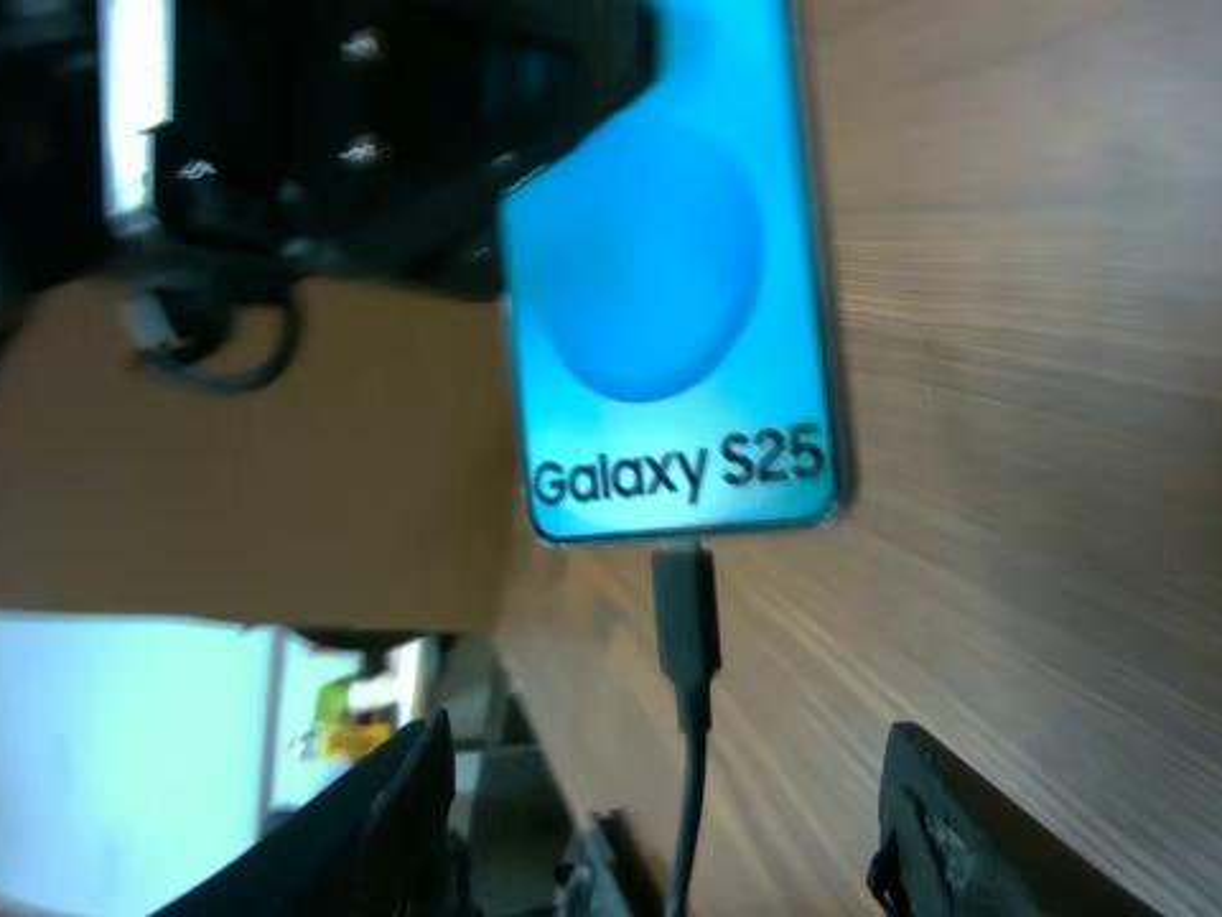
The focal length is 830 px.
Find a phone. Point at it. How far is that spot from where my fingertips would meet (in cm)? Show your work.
Where the fingertips would meet: at (664, 759), depth ~ 9.5 cm
Phone: at (660, 233), depth ~ 14.8 cm
Forward = object depth - fingertip depth = 14.8 - 9.5 = 5.3 cm
Right of the fingertips ~ -0.1 cm
Down from the fingertips ~ -7.5 cm
Straight-line distance = sqrt(forward**2 + right**2 + down**2) = sqrt(5.3**2 + (-0.1)**2 + (-7.5)**2) = 9.2 cm
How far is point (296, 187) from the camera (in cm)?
17.0
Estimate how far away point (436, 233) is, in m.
0.174
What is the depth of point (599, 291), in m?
0.156
